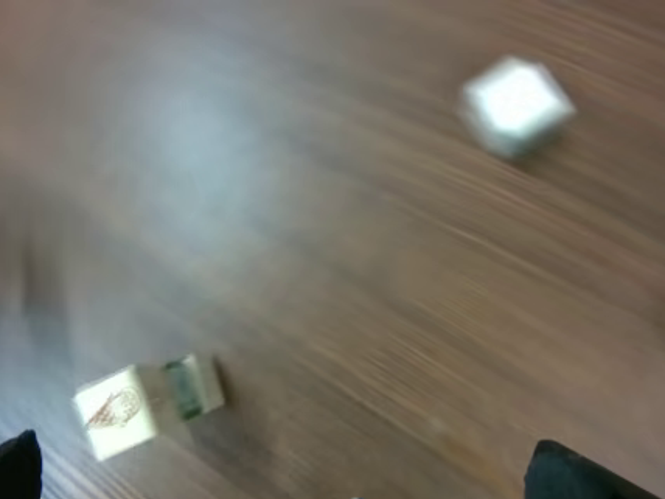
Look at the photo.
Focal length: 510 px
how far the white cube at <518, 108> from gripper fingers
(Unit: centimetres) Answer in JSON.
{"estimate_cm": 22}
